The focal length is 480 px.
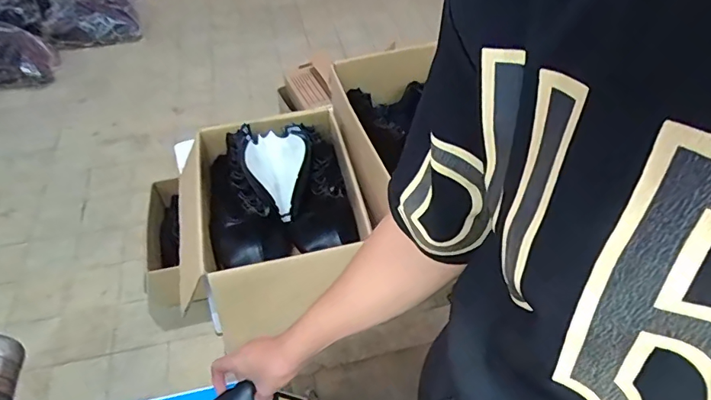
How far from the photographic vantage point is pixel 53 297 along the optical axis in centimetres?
191.5

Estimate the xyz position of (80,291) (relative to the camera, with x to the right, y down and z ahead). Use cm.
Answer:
(-107.3, 35.6, 186.1)

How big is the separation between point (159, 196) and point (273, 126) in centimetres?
101.9

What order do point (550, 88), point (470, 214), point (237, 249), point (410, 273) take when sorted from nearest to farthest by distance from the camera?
point (550, 88), point (470, 214), point (410, 273), point (237, 249)

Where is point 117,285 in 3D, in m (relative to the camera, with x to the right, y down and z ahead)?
(-0.963, 0.344, 1.927)

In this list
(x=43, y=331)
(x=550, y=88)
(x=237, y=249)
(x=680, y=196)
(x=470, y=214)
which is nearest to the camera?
(x=680, y=196)

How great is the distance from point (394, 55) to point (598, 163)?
1.070 metres

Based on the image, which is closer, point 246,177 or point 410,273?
point 410,273

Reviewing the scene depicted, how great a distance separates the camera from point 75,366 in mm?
1668

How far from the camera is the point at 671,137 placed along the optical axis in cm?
16.4

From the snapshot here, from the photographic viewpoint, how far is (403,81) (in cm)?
126.1

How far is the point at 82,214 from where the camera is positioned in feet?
6.891

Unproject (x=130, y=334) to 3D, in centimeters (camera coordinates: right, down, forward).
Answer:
(-80.5, 48.1, 170.0)

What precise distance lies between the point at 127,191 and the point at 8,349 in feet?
5.888

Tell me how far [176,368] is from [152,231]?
508 mm

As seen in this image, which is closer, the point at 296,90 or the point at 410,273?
the point at 410,273

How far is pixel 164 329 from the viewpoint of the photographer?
1725 mm

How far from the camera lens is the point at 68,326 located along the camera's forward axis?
183.7 cm

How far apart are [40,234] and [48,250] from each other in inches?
3.67

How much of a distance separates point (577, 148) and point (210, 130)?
0.963m

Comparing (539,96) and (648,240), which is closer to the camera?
(648,240)

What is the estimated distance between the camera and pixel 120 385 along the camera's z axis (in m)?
1.683

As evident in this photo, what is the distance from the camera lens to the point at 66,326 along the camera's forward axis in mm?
1836
